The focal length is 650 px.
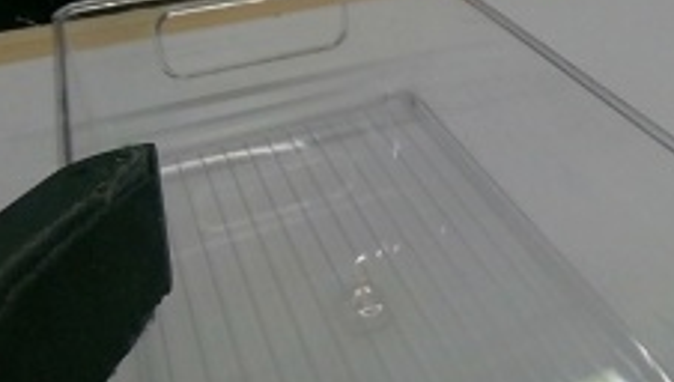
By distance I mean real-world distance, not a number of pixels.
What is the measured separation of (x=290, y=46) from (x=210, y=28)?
5.7cm

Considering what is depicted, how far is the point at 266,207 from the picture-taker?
28.0 cm

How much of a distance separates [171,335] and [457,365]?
9.7 cm

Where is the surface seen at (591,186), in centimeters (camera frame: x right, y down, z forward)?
(11.3, -0.1, 27.7)

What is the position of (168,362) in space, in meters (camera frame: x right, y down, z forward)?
(-0.054, 0.055, 0.225)

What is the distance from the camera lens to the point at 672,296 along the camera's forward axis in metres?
0.228

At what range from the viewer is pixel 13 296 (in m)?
0.063

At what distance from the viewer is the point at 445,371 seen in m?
0.214

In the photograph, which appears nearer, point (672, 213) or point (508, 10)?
point (672, 213)

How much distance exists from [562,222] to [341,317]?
0.328ft

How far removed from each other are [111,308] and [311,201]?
204 mm

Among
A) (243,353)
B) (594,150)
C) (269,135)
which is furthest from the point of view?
(269,135)

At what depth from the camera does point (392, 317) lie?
23.1 centimetres

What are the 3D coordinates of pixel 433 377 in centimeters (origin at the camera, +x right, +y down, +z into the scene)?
(3.2, 6.0, 21.2)

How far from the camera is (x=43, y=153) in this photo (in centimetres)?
32.0

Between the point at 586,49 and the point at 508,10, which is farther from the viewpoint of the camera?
the point at 508,10

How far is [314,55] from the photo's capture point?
1.246ft

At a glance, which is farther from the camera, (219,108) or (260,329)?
(219,108)

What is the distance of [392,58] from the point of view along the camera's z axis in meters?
0.372

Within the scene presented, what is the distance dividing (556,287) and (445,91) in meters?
0.142

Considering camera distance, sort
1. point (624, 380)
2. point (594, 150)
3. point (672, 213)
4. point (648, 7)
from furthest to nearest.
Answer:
point (648, 7), point (594, 150), point (672, 213), point (624, 380)

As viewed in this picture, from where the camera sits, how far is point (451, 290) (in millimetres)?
238

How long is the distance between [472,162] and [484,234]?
48 millimetres
